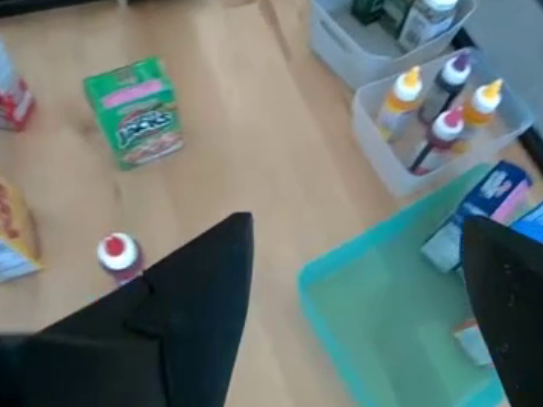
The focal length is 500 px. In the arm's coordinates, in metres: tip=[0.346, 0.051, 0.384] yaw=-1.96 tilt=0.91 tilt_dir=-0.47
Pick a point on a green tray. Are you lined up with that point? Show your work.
Green tray: pixel (387, 307)
Spot straight below the gripper: (283, 396)
Error right in the picture ≈ 0.103 m
Error up in the picture ≈ 0.083 m
Picture right, in the arm's axes = (cos(yaw), sin(yaw)) = (cos(-1.96), sin(-1.96)) = (-0.379, -0.925)
Picture up, in the arm's axes = (-sin(yaw), cos(yaw)) = (0.925, -0.379)
Move = error right * picture right + error up * picture up = 0.103 * (-0.379, -0.925) + 0.083 * (0.925, -0.379) = (0.038, -0.127) m
New position = tip + move = (0.346, 0.051) + (0.038, -0.127) = (0.384, -0.076) m
Distance to move = sqrt(0.038^2 + (-0.127)^2) = 0.133 m
Lined up (within 0.02 m)? 0.133 >= 0.02, so no
